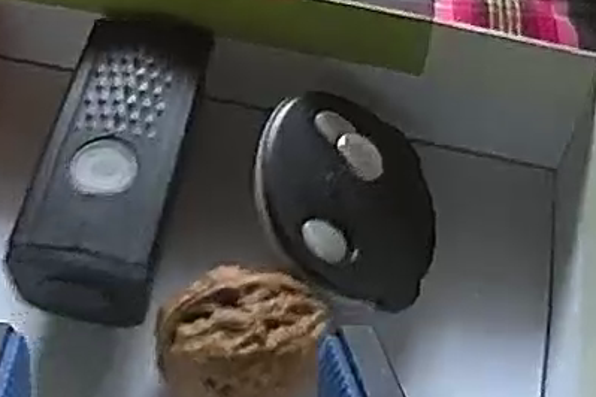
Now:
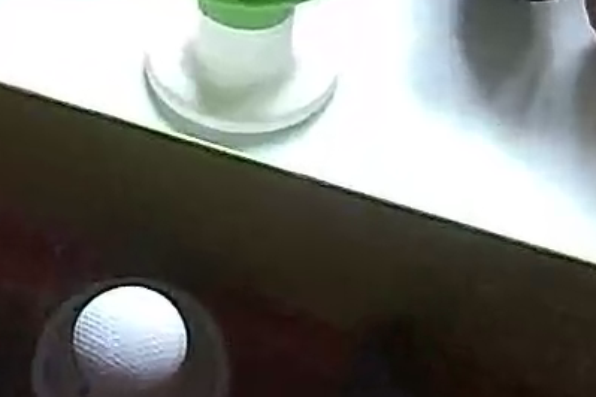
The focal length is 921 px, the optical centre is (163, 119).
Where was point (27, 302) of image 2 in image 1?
out of view
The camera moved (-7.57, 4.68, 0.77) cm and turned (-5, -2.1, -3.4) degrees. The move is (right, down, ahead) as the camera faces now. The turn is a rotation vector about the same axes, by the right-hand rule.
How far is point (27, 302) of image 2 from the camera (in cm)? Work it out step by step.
In image 1: out of view, so can't triangulate
Depth by eye ≈ 13.5 cm
